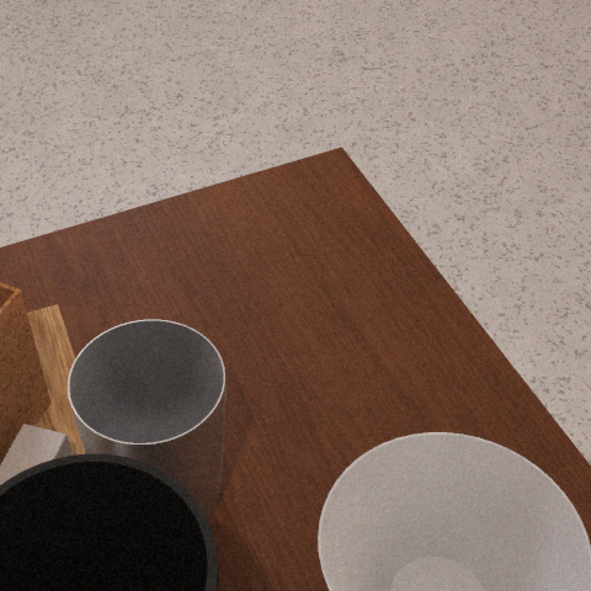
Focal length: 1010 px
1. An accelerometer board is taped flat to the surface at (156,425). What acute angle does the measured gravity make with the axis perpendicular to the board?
85 deg
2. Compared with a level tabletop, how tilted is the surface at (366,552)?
57 deg
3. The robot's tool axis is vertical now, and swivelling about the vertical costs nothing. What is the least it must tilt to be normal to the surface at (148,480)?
89 deg
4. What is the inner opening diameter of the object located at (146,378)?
3.8 inches
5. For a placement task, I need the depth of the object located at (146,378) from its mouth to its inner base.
5.1 inches
